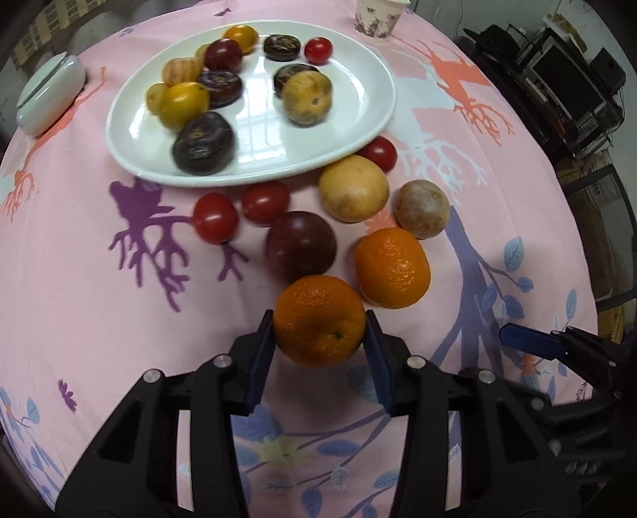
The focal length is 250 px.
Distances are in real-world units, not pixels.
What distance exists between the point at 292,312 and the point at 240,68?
242mm

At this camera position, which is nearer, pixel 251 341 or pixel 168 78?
pixel 251 341

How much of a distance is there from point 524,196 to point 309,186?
0.804 ft

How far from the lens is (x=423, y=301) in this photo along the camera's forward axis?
157 mm

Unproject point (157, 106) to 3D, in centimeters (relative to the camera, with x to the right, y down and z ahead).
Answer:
(-14.0, -12.7, 14.9)

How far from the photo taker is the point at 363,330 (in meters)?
0.11

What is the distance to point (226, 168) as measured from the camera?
149 mm

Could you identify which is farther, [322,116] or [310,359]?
[322,116]

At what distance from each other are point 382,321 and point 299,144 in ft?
0.44

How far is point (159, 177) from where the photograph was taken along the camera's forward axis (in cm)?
11.3

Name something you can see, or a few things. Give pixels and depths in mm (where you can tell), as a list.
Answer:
- orange (319, 320): 99 mm
- tablecloth (100, 319)

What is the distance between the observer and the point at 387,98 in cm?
16.5

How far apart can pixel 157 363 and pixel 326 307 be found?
11.7 centimetres

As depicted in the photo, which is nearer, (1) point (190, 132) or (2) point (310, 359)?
(2) point (310, 359)

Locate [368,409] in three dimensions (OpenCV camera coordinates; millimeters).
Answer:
(32, 99, 131)

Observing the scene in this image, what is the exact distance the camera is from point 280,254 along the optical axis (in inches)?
4.84

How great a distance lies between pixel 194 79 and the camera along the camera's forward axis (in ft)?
0.51

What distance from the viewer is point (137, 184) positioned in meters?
0.15
